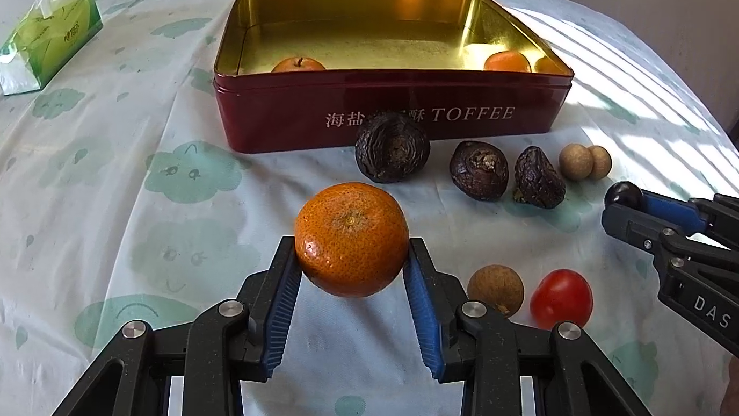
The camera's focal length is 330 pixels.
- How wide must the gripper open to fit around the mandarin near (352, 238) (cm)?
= 3.9
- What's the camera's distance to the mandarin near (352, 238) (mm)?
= 102
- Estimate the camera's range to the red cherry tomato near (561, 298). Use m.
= 0.108
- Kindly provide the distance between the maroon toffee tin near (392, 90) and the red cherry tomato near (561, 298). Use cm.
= 13.0
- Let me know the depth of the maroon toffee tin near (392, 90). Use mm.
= 169
